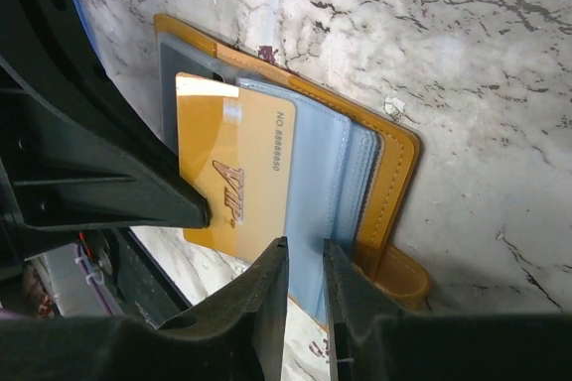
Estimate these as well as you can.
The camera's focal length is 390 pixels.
### I'd like the distance from the camera to the yellow credit card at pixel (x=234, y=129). Report lengths in mm.
158 millimeters

### Quick one: is the yellow credit card leftward of the tool tip? Yes or no?
yes

